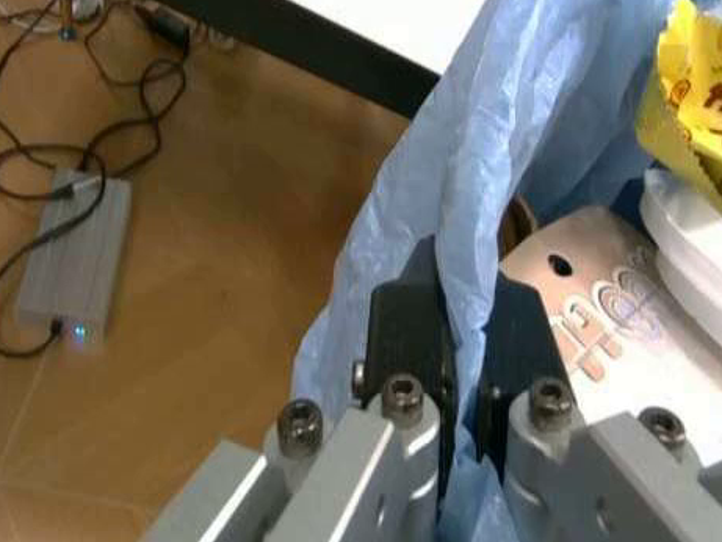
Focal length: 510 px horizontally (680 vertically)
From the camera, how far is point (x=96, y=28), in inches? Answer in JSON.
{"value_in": 50.9}

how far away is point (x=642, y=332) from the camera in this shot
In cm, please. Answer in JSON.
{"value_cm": 13.1}

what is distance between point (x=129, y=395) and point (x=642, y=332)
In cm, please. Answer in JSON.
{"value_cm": 93.8}

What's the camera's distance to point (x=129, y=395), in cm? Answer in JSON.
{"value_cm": 92.3}

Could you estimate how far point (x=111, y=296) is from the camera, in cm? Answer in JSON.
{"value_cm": 99.6}

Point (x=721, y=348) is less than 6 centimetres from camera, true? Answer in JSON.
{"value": false}

